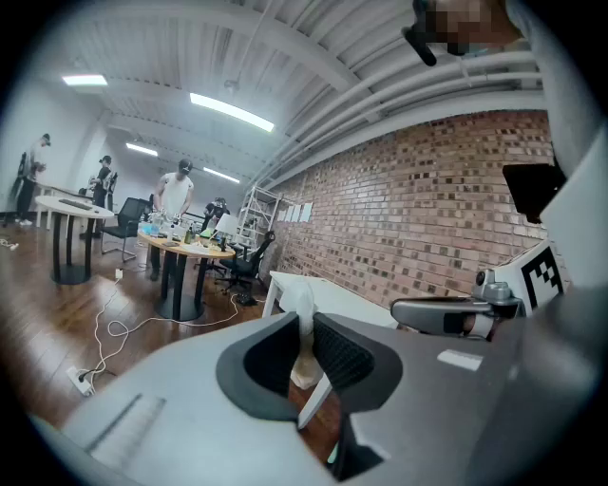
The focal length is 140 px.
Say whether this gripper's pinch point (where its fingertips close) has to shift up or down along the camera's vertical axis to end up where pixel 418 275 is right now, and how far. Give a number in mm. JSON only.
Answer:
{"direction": "down", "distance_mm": 162}

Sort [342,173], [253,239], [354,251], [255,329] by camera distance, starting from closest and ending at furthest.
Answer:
[255,329] → [354,251] → [342,173] → [253,239]

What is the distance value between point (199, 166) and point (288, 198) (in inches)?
144.15

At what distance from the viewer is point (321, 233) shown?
5.390 ft

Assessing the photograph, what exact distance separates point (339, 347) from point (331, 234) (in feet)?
4.82

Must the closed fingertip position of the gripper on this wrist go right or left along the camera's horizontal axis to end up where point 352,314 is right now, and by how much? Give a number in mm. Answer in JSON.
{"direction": "right", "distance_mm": 243}

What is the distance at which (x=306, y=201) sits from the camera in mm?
2140

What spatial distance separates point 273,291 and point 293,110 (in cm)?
255.7

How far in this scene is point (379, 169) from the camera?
1.17 m

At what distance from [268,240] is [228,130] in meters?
2.66

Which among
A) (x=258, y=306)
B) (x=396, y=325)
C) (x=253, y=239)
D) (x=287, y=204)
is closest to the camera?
(x=396, y=325)

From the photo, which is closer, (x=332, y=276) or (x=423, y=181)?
(x=423, y=181)

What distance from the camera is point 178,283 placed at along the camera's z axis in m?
1.00

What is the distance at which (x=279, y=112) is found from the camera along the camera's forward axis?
6.077ft

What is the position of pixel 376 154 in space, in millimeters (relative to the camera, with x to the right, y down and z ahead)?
(746, -884, 1222)

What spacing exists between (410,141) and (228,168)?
5.04 metres

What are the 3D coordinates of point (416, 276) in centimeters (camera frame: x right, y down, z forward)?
(71.5, 22.3, 74.8)

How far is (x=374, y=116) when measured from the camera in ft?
3.95

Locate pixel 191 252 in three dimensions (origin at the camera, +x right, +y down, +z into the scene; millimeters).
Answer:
(-809, 84, 886)

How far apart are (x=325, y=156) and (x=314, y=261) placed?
1.63 m

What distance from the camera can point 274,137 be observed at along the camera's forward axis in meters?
2.50

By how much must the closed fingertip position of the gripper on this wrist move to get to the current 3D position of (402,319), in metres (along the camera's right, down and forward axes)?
(0.099, 0.031, 0.014)

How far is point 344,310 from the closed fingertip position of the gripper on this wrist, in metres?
0.68

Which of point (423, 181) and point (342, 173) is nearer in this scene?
point (423, 181)

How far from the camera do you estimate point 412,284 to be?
75.4 centimetres

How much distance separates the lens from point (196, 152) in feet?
10.90
